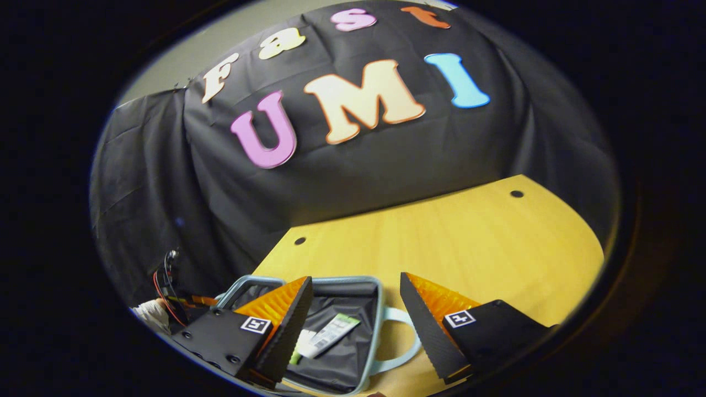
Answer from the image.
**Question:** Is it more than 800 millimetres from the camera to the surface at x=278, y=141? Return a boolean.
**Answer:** False

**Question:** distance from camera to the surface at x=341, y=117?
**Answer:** Approx. 537 millimetres.

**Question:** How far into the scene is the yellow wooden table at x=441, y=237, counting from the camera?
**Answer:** Approx. 429 millimetres.

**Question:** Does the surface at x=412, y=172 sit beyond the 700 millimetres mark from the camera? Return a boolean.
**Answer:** False

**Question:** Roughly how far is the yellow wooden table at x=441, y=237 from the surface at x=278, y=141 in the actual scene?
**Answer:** Approx. 647 millimetres.

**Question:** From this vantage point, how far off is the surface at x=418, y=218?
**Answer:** Approx. 541 millimetres.

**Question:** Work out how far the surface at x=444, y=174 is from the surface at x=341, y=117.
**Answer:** Approx. 436 millimetres.

